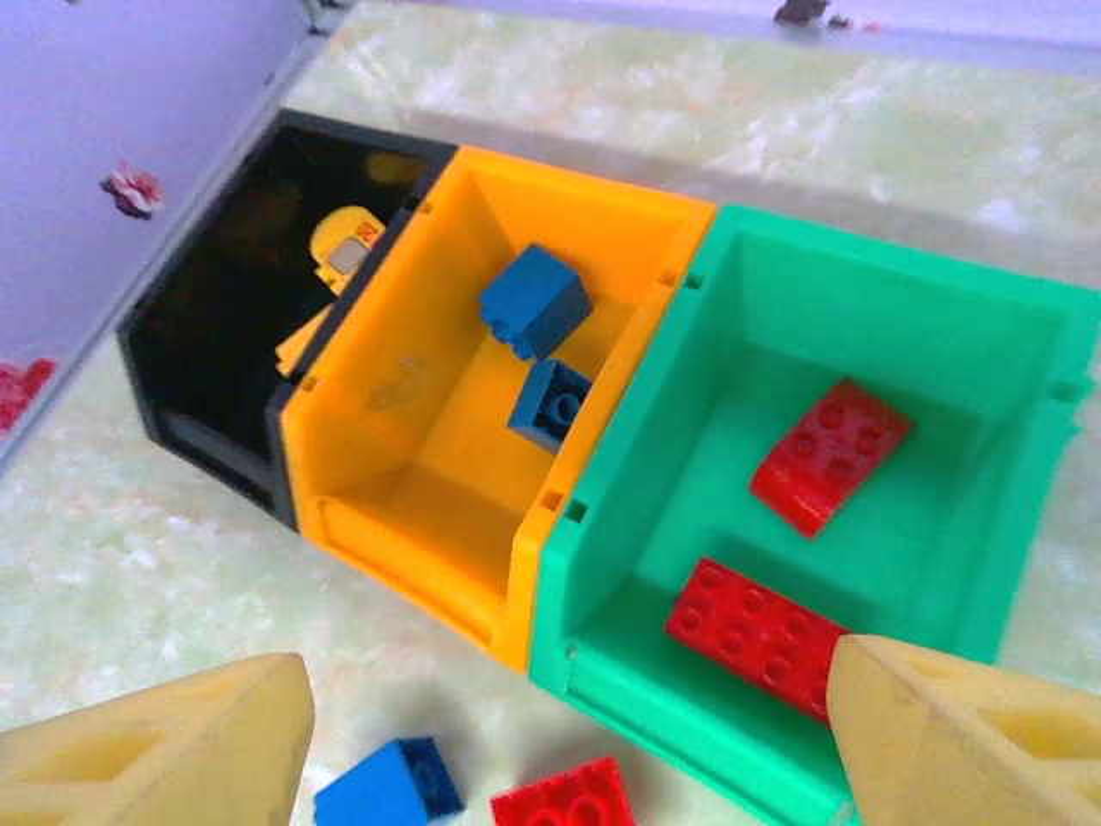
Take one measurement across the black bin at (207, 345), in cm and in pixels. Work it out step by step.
True size: about 18.6 cm
Edge pixels: (192, 462), (336, 121)
Size in the image = sqrt((336 - 192)^2 + (462 - 121)^2) = 370 px
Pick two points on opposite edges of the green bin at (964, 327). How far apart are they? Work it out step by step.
True size: about 11.9 cm
Edge pixels: (625, 395), (1010, 598)
Size in the image = sqrt((1010 - 625)^2 + (598 - 395)^2) = 435 px
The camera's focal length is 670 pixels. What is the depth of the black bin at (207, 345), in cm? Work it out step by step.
Depth = focal length * true size / size in the image = 670 * 18.6 / 370 = 33.7 cm
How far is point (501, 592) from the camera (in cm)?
24.7
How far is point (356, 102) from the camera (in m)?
0.455
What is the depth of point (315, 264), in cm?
38.7
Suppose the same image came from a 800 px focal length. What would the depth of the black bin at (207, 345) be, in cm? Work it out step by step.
Depth = focal length * true size / size in the image = 800 * 18.6 / 370 = 40.2 cm
